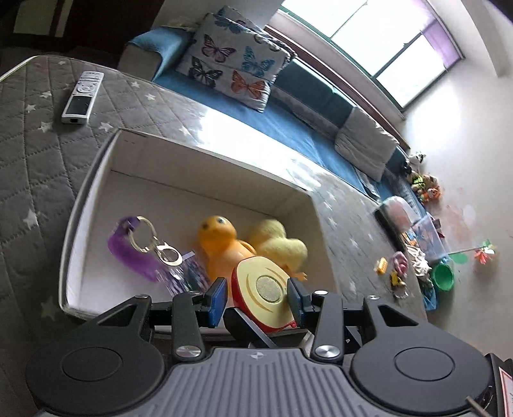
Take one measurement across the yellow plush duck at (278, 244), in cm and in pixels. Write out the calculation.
True span ≈ 7.0 cm
Edges: (254, 228), (303, 261)
Apparent span = sqrt((303 - 254)^2 + (261 - 228)^2) = 59 px
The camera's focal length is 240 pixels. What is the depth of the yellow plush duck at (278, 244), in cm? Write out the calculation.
Distance = focal length * true span / apparent span = 240 * 7.0 / 59 = 28.5 cm
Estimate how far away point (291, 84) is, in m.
1.52
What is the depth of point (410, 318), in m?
0.07
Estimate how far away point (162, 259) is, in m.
0.19
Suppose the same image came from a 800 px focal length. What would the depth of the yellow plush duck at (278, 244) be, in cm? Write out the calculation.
Distance = focal length * true span / apparent span = 800 * 7.0 / 59 = 94.9 cm
